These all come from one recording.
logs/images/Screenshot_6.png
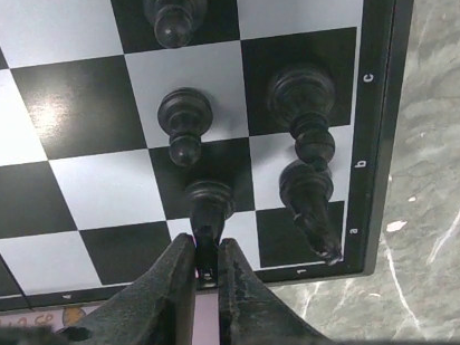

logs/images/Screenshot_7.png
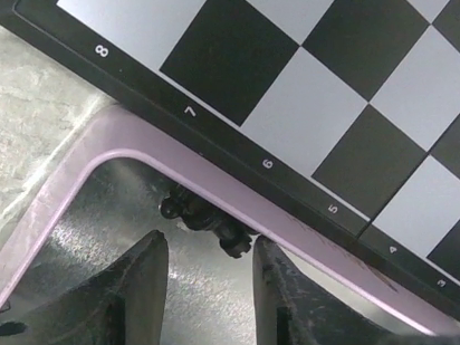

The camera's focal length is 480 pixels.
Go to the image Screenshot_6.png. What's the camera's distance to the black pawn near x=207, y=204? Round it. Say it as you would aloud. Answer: sixteen centimetres
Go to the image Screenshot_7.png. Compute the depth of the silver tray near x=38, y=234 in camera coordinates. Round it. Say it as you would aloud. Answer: twelve centimetres
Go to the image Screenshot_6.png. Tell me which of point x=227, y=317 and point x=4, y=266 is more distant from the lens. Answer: point x=4, y=266
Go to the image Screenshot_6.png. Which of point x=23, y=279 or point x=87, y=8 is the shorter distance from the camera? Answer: point x=87, y=8
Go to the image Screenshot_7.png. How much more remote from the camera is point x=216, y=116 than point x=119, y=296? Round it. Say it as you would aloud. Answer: six centimetres
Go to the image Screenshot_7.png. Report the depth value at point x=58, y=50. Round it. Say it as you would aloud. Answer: fourteen centimetres
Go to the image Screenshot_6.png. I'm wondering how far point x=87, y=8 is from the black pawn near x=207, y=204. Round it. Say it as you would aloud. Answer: seven centimetres
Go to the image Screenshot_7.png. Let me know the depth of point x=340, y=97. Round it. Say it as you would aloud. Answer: sixteen centimetres
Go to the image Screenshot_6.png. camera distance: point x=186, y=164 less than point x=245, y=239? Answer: yes
